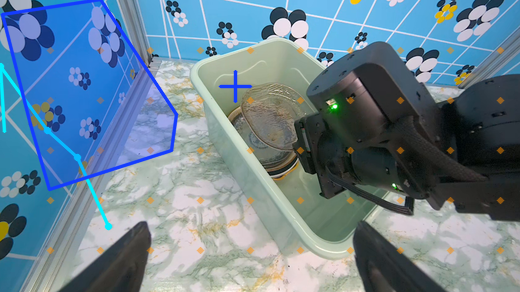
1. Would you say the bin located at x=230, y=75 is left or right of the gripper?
left
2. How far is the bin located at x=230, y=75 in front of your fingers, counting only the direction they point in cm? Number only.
38.3
